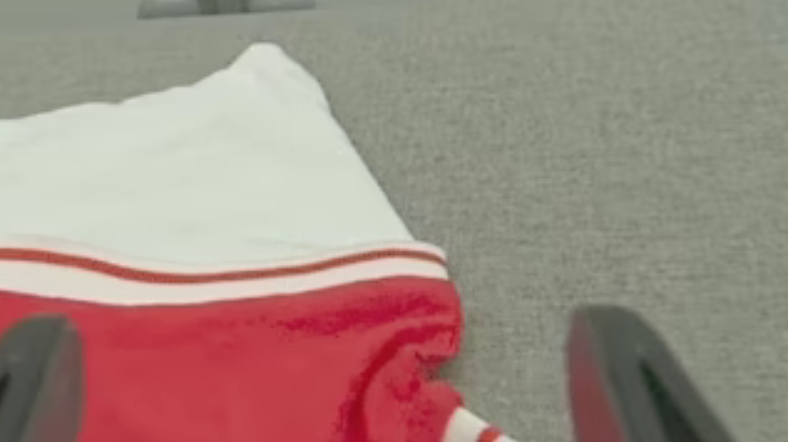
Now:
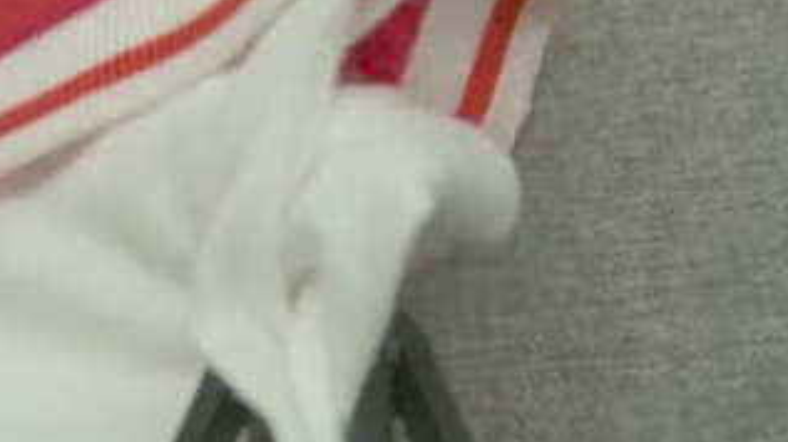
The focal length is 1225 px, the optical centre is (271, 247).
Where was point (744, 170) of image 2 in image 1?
out of view
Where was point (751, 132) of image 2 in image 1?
out of view
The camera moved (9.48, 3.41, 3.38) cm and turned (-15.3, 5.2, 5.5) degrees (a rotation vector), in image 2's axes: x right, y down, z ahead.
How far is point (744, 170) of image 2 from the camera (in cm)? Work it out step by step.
In image 1: out of view, so can't triangulate
Estimated depth ≈ 15.0 cm
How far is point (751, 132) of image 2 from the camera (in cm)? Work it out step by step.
In image 1: out of view, so can't triangulate
Estimated depth ≈ 15.3 cm
